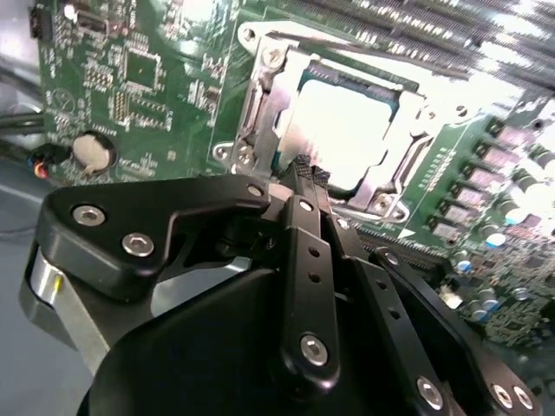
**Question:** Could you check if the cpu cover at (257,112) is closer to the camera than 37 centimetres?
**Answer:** yes

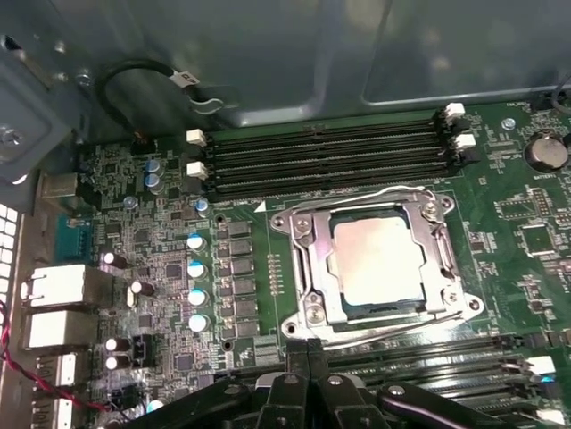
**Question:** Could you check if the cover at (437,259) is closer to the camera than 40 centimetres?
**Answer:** yes

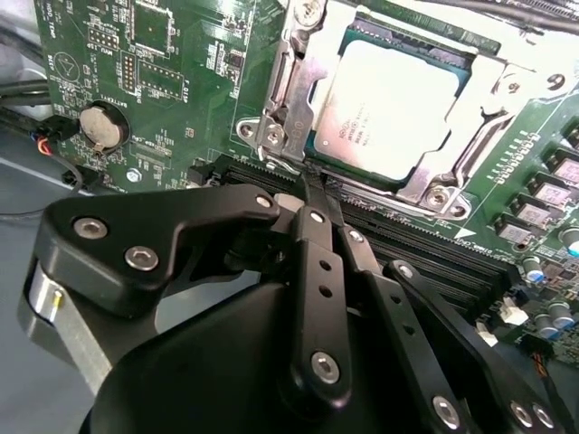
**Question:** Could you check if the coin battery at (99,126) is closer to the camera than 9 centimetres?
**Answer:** no

